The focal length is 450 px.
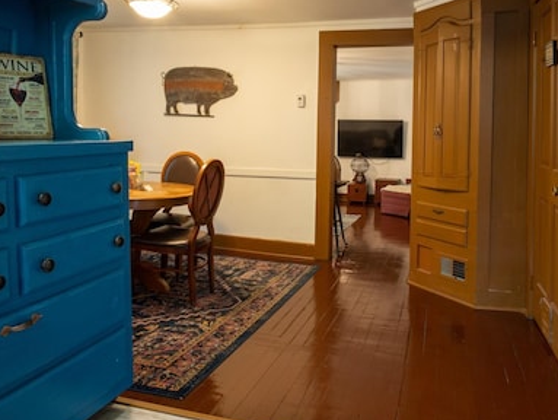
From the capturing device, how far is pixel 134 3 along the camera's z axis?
2.96 meters

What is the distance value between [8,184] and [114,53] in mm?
4488

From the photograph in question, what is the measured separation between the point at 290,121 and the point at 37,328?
11.9ft

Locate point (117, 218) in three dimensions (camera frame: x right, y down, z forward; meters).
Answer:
(-0.47, 0.02, 1.38)

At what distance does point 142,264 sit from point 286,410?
1.91 metres

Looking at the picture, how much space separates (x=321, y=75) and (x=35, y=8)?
320 cm

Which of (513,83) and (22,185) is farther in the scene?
(513,83)

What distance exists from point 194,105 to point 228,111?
393 mm

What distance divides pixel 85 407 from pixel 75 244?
1.48ft

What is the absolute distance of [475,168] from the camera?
10.1ft

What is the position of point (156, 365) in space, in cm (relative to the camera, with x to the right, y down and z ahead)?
(-62, 78, 251)

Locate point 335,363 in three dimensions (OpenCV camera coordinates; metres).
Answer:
(0.31, 0.80, 2.48)

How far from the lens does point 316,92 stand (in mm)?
4356

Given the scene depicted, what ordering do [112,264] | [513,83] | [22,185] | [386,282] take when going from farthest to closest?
[386,282] > [513,83] > [112,264] > [22,185]

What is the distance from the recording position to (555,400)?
2.10m

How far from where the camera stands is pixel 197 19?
4366 millimetres

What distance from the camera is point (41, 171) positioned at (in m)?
1.13

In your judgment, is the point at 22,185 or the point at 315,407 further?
the point at 315,407

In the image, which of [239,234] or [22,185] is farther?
[239,234]

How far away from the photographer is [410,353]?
2.57 meters

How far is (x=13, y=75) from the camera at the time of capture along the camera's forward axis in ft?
4.35

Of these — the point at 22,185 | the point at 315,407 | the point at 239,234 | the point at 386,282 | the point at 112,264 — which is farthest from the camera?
the point at 239,234

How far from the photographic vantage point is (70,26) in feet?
4.59
